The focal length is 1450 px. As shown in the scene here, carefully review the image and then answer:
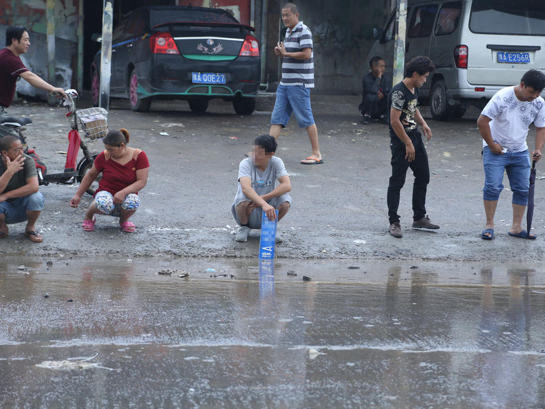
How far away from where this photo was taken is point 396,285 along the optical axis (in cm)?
1041

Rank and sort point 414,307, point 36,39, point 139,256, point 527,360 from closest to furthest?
point 527,360 < point 414,307 < point 139,256 < point 36,39

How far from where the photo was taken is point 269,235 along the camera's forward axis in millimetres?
11406

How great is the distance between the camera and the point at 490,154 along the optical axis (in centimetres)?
1332

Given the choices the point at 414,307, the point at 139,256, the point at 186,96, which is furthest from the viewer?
the point at 186,96

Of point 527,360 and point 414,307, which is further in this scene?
point 414,307

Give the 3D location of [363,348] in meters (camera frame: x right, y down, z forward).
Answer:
(0.47, 0.75, 7.52)

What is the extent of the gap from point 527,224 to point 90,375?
7.54m

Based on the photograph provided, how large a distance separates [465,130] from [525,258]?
1161 cm

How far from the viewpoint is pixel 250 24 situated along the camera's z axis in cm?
3020

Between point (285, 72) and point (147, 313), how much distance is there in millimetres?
9659

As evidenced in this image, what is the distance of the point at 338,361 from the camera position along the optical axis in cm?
714

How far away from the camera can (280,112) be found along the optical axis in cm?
1787

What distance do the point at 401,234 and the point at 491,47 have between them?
11.2 m

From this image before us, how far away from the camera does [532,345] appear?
783 centimetres

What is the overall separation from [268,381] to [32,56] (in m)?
22.7

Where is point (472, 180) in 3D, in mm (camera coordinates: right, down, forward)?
(2390, -291, 17319)

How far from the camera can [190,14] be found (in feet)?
79.1

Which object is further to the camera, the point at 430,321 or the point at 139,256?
the point at 139,256

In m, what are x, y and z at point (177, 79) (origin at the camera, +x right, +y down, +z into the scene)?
(-1.44, -1.89, 21.99)

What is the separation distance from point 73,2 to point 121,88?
5385mm

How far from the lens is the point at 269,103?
28094 millimetres
